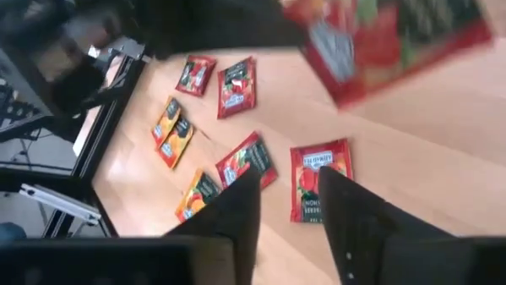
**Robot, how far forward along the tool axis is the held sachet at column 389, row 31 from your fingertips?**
The held sachet at column 389, row 31 is 0.033 meters ahead.

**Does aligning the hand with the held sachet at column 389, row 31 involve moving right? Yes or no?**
Yes

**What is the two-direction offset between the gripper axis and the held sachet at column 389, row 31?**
Shift 0.042 meters to the right and 0.054 meters up.

